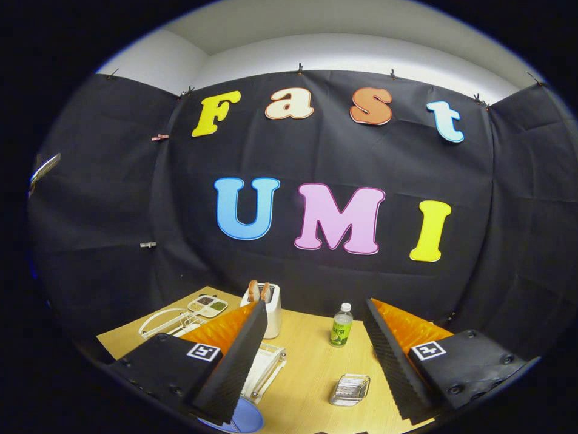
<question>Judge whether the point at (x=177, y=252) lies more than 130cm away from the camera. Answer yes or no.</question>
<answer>No</answer>
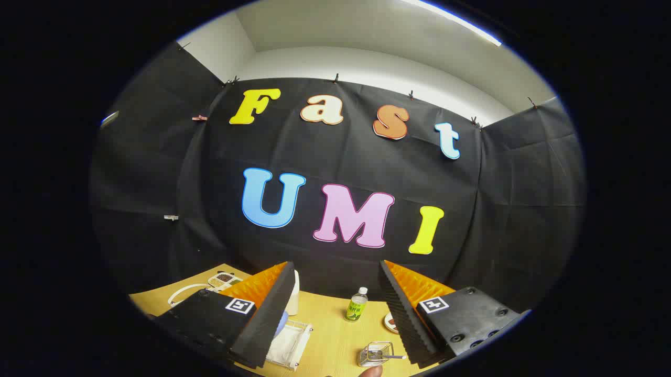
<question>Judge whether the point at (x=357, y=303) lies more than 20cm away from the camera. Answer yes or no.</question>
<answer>Yes</answer>
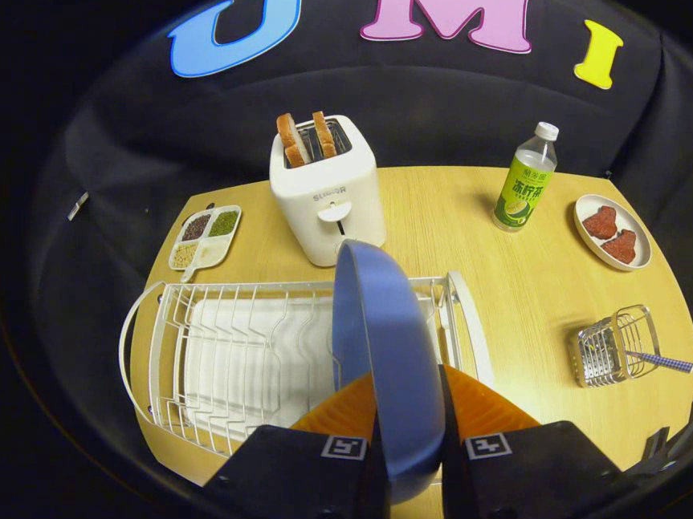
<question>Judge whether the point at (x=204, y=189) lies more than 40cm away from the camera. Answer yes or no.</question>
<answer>Yes</answer>
